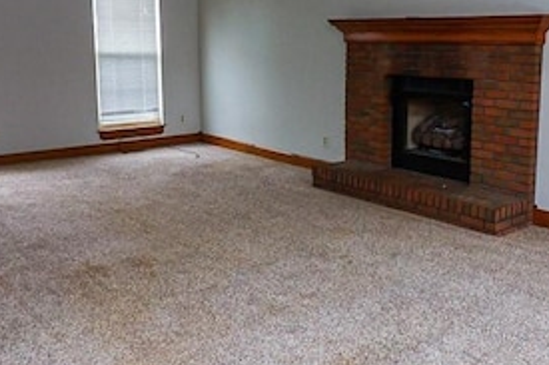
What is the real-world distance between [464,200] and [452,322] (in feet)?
5.05

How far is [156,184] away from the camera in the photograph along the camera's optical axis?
19.1 ft

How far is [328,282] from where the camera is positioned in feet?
11.3

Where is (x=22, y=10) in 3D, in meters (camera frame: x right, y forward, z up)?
(-2.47, 6.59, 1.73)

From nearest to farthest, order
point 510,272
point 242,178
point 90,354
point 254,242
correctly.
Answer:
1. point 90,354
2. point 510,272
3. point 254,242
4. point 242,178

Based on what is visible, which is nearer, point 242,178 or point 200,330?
point 200,330

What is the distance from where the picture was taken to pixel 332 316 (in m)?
3.05

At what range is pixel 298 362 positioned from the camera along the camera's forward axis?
2.65 meters

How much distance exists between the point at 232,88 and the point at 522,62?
151 inches

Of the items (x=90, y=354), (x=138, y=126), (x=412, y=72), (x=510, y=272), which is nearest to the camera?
(x=90, y=354)

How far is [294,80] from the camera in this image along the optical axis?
21.1ft

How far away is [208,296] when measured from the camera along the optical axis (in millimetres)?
3332

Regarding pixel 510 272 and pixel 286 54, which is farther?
pixel 286 54

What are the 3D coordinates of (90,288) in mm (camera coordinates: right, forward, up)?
(-933, 3504, -539)

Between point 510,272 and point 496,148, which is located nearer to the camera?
point 510,272

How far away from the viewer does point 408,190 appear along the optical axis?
15.5ft

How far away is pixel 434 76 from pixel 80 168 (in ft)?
11.9

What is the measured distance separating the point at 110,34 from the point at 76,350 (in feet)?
16.7

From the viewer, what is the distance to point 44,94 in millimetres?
6883

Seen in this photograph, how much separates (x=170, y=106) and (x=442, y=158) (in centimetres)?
383

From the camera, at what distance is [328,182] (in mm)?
5458

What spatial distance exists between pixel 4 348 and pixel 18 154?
14.3ft

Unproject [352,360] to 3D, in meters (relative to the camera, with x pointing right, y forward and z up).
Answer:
(0.33, 2.64, -0.72)
